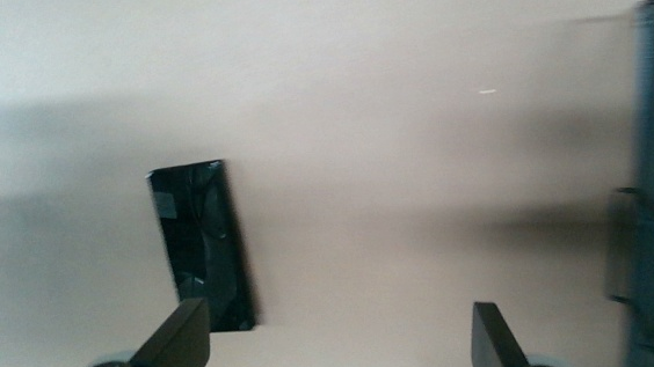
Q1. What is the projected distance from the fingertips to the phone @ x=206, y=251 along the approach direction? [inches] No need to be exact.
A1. 9 in.

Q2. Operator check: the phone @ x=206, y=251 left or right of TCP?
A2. Left.

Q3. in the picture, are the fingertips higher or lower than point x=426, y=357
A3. Higher.

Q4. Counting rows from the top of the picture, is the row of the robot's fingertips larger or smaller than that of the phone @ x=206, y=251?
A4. Larger.

